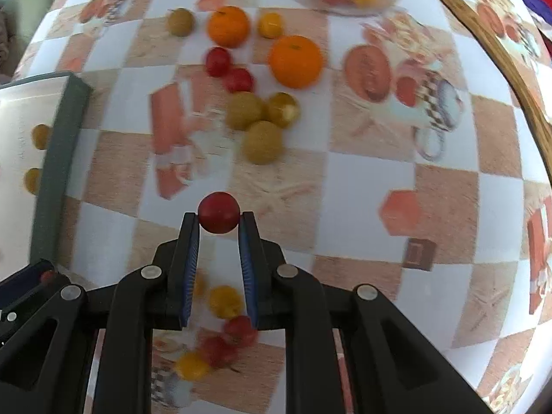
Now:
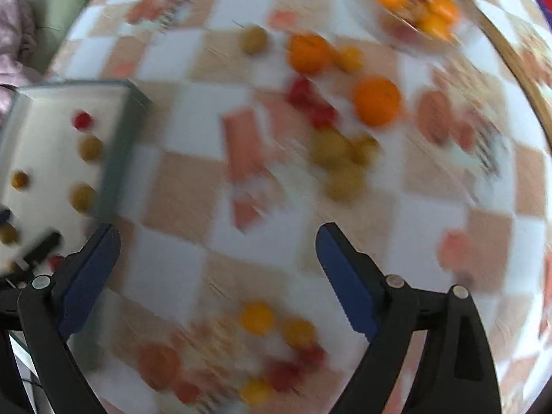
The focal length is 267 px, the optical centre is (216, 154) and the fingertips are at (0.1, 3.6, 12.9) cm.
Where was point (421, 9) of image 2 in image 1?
out of view
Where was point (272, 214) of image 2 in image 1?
[194, 180]
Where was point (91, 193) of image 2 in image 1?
[40, 175]
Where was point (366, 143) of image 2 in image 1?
[284, 104]
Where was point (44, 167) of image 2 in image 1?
[7, 160]
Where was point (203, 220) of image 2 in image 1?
[134, 192]
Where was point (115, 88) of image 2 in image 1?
[60, 79]
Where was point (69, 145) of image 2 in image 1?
[26, 136]
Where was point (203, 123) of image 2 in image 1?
[135, 103]
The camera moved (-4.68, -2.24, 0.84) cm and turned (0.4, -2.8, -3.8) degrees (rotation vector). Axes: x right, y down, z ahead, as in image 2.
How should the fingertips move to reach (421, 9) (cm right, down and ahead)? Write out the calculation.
Same point in image 1: out of view, so can't triangulate
Depth ≈ 15.5 cm
Right of the camera ≈ 17.9 cm
Down from the camera ≈ -12.7 cm
From the fingertips = (right, down, depth) − fingertips = (17.9, -12.7, 15.5) − (0.1, 3.6, 12.9) = (17.8, -16.3, 2.6) cm
Between the fingers? no
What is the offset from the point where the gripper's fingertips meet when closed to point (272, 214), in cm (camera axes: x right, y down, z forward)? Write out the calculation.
Same point in image 1: (194, 180)
Lens distortion: small
With the camera's turn undone = (194, 180) rotated by (-0.4, 2.8, 3.8) degrees = (205, 181)
Shift in x = 205 − 272 = -67 px
Pixels from centre = 205 − 216 = -11 px
Depth = (focal length × move right − pixels from centre × move ahead) / shift = (267 × (-4.68) − (-11) × 0.84) / (-67) = (-1249.56 − (-9.24)) / (-67) = -1240.32 / (-67) = 18.5 cm
Right of the camera ≈ 4.0 cm
Down from the camera ≈ 4.3 cm
From the fingertips = (right, down, depth) − fingertips = (4.0, 4.3, 18.5) − (0.1, 3.6, 12.9) = (3.9, 0.7, 5.6) cm
Between the fingers? no
